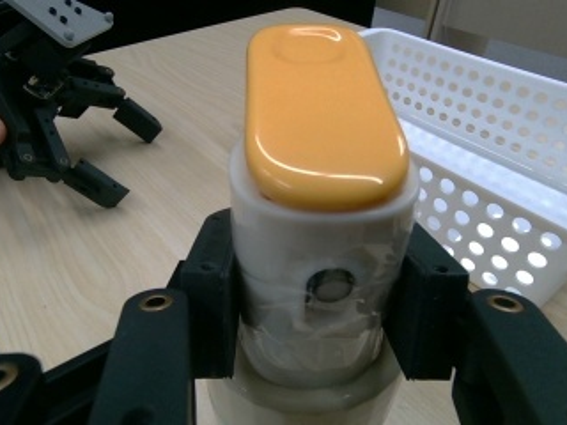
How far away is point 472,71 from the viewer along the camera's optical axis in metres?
0.34

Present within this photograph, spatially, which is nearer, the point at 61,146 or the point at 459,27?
the point at 61,146

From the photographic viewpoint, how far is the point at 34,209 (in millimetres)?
285

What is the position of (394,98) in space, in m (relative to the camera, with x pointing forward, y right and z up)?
(0.409, 0.116, 0.120)

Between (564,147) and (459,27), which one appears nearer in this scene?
(564,147)

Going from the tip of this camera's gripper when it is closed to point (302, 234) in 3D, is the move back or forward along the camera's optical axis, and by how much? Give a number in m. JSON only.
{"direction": "back", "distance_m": 0.053}

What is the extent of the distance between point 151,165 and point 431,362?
30.4 cm

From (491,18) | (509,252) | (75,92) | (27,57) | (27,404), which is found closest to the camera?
(27,404)

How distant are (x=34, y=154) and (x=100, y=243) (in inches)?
2.78

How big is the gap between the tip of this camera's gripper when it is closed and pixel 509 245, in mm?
160

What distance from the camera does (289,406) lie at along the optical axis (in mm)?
76

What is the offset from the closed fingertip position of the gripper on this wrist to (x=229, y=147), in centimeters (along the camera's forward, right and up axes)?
(24.3, -5.5, 6.6)

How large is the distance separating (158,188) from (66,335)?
13.5 cm

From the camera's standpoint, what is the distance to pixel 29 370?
0.175 feet

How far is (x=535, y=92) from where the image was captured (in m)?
0.31

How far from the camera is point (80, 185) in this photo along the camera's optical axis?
0.869 ft

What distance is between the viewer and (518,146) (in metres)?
0.34

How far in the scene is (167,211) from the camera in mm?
290

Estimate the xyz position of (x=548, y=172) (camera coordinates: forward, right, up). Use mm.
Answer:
(326, 220, 33)

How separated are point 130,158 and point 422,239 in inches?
12.23

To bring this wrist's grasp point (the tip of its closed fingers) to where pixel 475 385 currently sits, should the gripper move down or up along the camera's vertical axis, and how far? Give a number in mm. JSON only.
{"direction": "down", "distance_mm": 24}

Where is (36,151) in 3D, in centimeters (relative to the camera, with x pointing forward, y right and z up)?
(24.9, -16.5, 4.1)

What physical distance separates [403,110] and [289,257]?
0.38 meters

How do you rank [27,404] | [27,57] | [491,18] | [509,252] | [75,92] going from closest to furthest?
[27,404] → [509,252] → [27,57] → [75,92] → [491,18]

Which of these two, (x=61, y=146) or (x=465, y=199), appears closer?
(x=465, y=199)

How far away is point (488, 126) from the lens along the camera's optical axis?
347 millimetres
